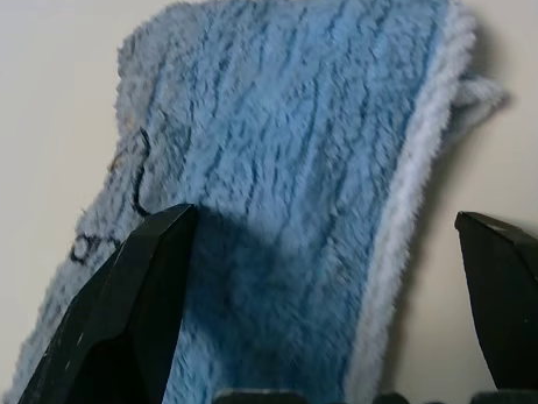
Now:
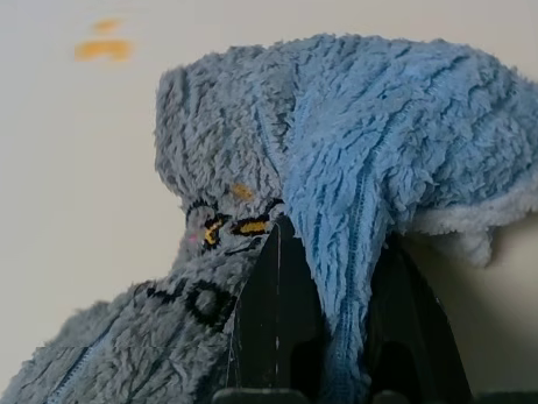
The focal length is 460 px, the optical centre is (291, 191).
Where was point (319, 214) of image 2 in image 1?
moved
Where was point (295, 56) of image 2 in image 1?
moved
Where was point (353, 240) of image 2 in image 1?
moved
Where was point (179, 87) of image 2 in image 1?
moved
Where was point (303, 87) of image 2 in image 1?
moved
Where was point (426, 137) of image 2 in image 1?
moved
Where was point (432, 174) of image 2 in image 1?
moved
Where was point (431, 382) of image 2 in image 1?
on the gripper
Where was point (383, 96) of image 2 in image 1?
moved
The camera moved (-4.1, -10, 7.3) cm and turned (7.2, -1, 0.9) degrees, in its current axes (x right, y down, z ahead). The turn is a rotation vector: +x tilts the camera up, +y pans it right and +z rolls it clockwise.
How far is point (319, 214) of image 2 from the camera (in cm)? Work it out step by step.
In image 1: it moved, so can't triangulate
Estimated depth ≈ 9.6 cm
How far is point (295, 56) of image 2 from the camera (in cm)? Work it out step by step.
In image 1: it moved, so can't triangulate
Estimated depth ≈ 13.4 cm
